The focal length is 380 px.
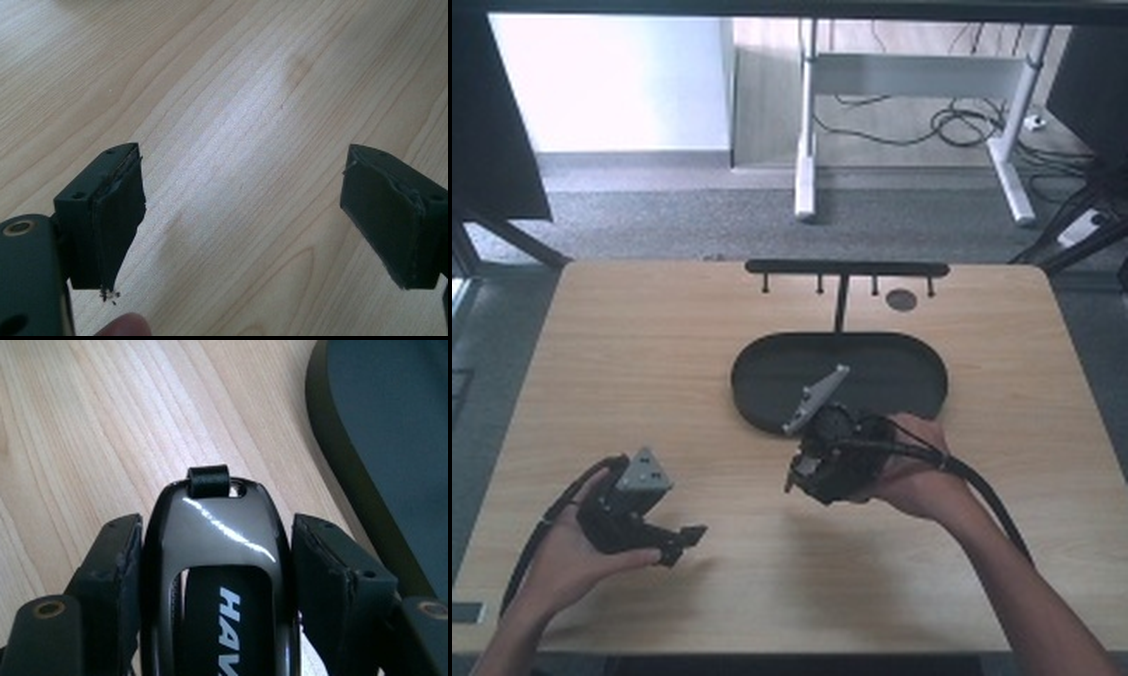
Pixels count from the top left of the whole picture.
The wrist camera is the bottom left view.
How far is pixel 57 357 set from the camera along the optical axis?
0.690 ft

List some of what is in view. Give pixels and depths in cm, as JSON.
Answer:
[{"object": "glossy black car key", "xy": [219, 600], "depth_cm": 8.5}]

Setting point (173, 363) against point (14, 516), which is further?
point (173, 363)

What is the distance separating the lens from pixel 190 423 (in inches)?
8.59

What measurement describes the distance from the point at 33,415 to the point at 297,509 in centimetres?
15.9

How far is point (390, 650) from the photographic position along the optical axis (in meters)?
0.069

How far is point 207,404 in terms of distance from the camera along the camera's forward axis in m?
0.222

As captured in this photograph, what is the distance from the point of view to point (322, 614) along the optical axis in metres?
0.076

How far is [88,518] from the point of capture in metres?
0.197

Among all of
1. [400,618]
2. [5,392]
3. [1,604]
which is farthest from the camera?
[5,392]

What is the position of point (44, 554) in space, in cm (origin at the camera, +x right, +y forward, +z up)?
(-9.5, 18.9, -2.5)

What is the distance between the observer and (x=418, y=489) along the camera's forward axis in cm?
23.8

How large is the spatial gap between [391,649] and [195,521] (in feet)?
0.142

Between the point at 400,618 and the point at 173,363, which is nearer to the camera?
the point at 400,618

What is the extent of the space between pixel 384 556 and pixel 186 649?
168 mm

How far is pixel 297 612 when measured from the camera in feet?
0.293

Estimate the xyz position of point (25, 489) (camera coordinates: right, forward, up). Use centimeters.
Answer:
(-10.8, 19.3, 1.0)

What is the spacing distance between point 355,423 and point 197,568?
0.615ft
